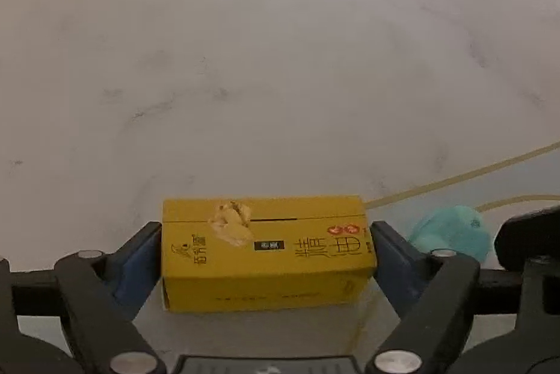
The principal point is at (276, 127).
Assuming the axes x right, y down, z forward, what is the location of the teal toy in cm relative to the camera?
7.4, 4.1, 16.2
